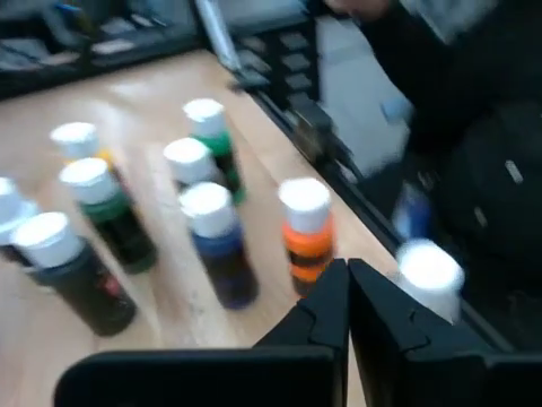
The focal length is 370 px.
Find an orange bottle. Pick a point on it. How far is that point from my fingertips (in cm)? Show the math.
Where the fingertips would meet: at (344, 271), depth ≈ 11.0 cm
Orange bottle: at (308, 227), depth ≈ 21.4 cm
Ahead = object depth − fingertip depth = 21.4 − 11.0 = 10.4 cm
Right of the fingertips ≈ -1.1 cm
Down from the fingertips ≈ -0.7 cm
Distance = √(ahead² + right² + down²) = √(10.4² + (-1.1)² + (-0.7)²) = 10.5 cm
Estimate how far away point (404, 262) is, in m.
0.169
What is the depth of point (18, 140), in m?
0.492
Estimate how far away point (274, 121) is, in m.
0.475
